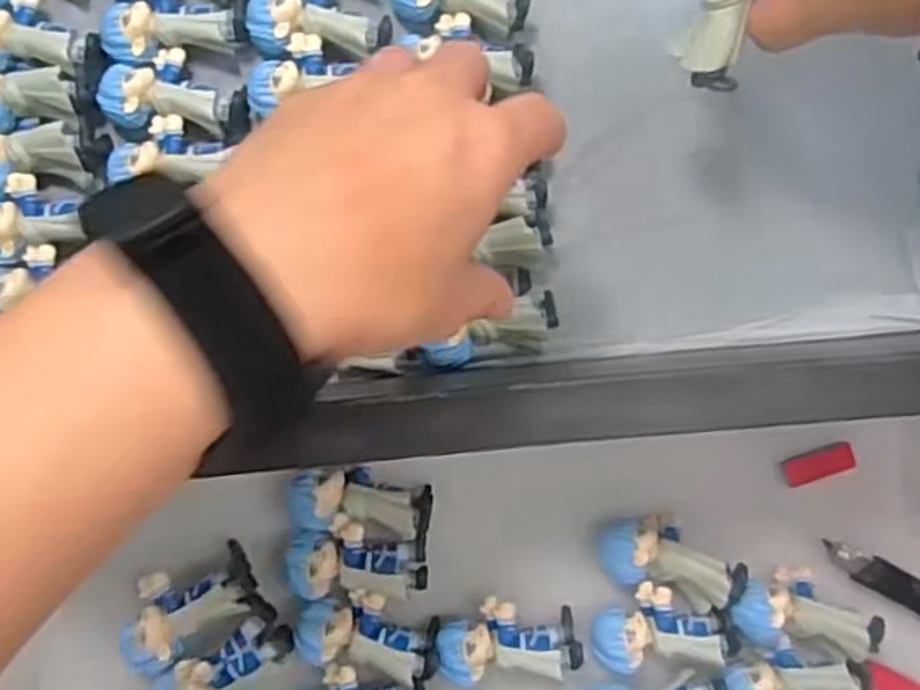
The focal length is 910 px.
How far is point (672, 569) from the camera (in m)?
0.393
